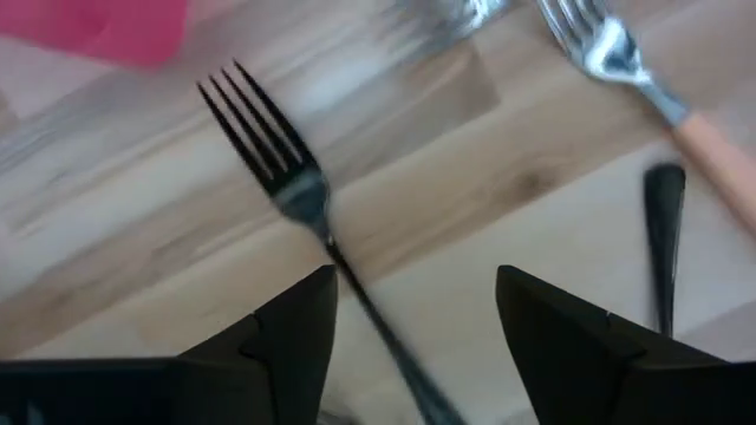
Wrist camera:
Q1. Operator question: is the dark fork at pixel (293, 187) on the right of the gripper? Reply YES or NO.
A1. NO.

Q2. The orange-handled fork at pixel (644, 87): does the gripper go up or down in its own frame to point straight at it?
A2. Up.

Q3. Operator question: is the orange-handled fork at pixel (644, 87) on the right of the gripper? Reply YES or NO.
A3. YES.

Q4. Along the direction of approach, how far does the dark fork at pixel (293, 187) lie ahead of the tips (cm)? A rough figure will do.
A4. 6 centimeters.

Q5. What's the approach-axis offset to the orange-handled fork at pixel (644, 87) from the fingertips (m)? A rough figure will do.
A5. 0.07 meters.

